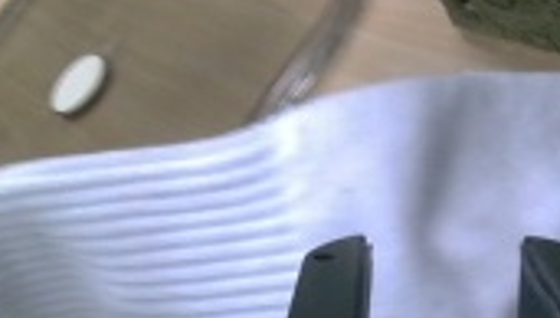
**How far is the sock at pixel (181, 254) from me, looking through this camera?**
Approx. 15.1 centimeters.

**Now find how far point (90, 201) is from the sock at pixel (181, 254).**
Approx. 2.1 centimeters.

**Has point (424, 168) got more than 9 centimeters of space between it and the camera? Yes or no?**
Yes.

**How far from the camera would you say point (345, 122) is?**
Approx. 14.9 centimeters.

**Which one's further back, point (401, 31) or point (548, 231)?**
Point (401, 31).

**Give me the depth of point (24, 244).**
Approx. 15.6 centimeters.

